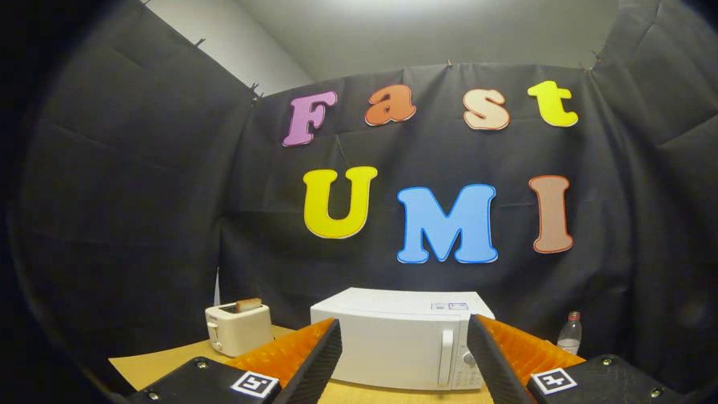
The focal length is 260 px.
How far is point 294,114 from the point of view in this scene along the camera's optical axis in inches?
48.58

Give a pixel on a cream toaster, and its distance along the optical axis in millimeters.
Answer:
(238,328), 620 millimeters

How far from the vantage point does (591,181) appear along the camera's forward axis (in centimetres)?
64.9

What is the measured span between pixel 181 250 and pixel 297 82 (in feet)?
7.061

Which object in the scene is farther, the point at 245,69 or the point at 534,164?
the point at 245,69

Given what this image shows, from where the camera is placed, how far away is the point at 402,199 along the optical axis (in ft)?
2.983

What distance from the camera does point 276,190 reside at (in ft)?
3.657

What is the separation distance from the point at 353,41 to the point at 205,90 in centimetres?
158.0

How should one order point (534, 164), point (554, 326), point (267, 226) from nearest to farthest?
point (554, 326), point (534, 164), point (267, 226)

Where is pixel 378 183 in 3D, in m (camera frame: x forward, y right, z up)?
(0.964, 0.069, 0.078)

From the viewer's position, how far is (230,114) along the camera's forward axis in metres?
1.226

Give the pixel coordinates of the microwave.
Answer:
(398, 343)

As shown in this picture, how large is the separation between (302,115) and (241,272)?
882 millimetres

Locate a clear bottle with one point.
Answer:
(571, 333)

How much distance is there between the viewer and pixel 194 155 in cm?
101.9

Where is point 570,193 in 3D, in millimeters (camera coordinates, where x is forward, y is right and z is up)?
(681, 710, 48)

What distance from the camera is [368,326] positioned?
488mm

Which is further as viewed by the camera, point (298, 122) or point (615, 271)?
point (298, 122)

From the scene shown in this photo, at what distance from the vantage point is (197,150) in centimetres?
103.6

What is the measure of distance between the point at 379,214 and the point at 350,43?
2066 millimetres
